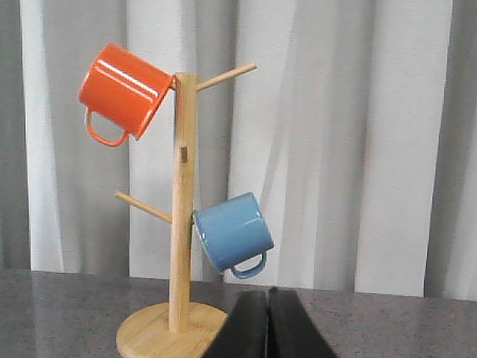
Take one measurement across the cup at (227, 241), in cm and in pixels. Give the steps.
Real span ≈ 6.9 cm
Endpoints: (204, 251), (266, 226)
Apparent span = √((266 - 204)² + (251 - 226)²) = 67 px
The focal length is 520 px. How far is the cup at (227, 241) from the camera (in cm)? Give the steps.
Distance = focal length × real span / apparent span = 520 × 6.9 / 67 = 53.6 cm
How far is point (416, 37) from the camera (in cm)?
62.8
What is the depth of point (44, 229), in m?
0.72
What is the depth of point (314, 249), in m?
0.72
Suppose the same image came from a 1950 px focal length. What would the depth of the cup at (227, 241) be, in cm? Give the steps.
Distance = focal length × real span / apparent span = 1950 × 6.9 / 67 = 200.8 cm
